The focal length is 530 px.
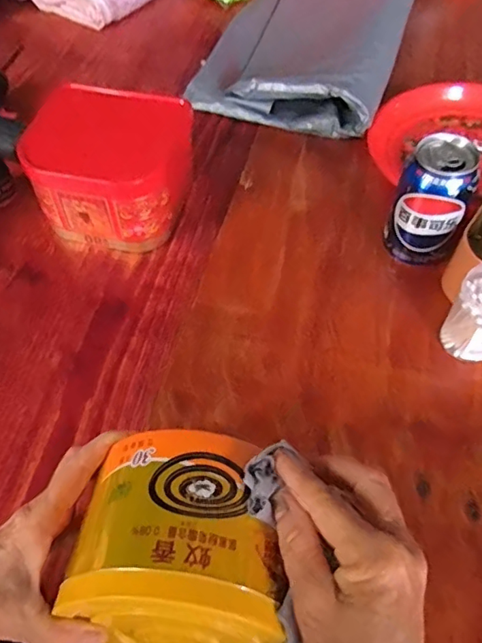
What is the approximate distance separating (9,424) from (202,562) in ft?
0.907

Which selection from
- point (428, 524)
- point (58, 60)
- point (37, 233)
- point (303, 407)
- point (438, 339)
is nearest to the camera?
point (428, 524)

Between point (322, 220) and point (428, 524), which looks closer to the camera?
point (428, 524)

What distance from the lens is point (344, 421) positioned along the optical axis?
0.444m

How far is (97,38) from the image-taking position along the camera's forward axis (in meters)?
0.801

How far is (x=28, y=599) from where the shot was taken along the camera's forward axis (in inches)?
10.73

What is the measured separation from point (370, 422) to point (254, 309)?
5.98 inches

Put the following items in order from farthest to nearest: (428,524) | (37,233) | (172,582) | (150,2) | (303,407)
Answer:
(150,2) → (37,233) → (303,407) → (428,524) → (172,582)

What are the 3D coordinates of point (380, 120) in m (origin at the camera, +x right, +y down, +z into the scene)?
(0.163, -0.234, 0.644)

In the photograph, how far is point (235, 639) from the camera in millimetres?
274

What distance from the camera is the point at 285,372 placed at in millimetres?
471

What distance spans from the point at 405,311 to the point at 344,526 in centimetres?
30.4

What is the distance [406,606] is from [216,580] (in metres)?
0.086

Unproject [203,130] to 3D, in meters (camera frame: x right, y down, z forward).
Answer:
(-0.047, -0.238, 0.675)

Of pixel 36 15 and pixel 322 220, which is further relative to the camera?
pixel 36 15

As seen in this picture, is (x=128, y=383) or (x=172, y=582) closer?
(x=172, y=582)

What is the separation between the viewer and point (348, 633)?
8.86 inches

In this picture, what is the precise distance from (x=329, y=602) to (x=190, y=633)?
88mm

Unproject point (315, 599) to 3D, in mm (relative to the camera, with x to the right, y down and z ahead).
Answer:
(34, 128, 239)

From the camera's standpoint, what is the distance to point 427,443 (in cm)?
43.2

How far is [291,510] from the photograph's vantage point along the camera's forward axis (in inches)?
10.60

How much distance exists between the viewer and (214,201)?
0.603 metres

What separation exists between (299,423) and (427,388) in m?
0.116
